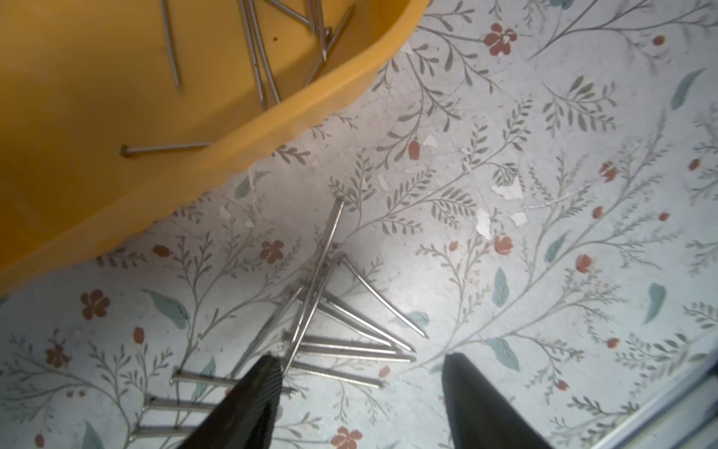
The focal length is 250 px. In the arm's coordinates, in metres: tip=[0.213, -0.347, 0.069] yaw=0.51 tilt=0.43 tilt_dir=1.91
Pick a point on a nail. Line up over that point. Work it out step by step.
Nail: at (347, 264)
Going straight down, the gripper lands at: (351, 309)
Offset right in the picture ≈ -0.002 m
Offset up in the picture ≈ 0.025 m
Picture right, in the arm's axes = (cos(yaw), sin(yaw)) = (cos(0.51), sin(0.51)) = (0.873, 0.488)
Picture up, in the arm's axes = (-sin(yaw), cos(yaw)) = (-0.488, 0.873)
Move = offset right * picture right + offset up * picture up = -0.002 * (0.873, 0.488) + 0.025 * (-0.488, 0.873) = (-0.014, 0.021) m
Target = tip + move = (0.213, -0.347) + (-0.014, 0.021) = (0.199, -0.326) m
Distance to move = sqrt((-0.014)^2 + 0.021^2) = 0.025 m
Lined up before moving (within 0.02 m)? 0.025 >= 0.02, so no
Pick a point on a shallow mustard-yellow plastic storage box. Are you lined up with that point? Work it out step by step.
Shallow mustard-yellow plastic storage box: at (88, 94)
Going straight down, the gripper lands at: (351, 309)
Offset right in the picture ≈ -0.138 m
Offset up in the picture ≈ 0.112 m
Picture right, in the arm's axes = (cos(yaw), sin(yaw)) = (cos(0.51), sin(0.51)) = (0.873, 0.488)
Picture up, in the arm's axes = (-sin(yaw), cos(yaw)) = (-0.488, 0.873)
Move = offset right * picture right + offset up * picture up = -0.138 * (0.873, 0.488) + 0.112 * (-0.488, 0.873) = (-0.175, 0.030) m
Target = tip + move = (0.213, -0.347) + (-0.175, 0.030) = (0.038, -0.317) m
Distance to move = sqrt((-0.175)^2 + 0.030^2) = 0.178 m
Lined up (within 0.02 m)? 0.178 >= 0.02, so no
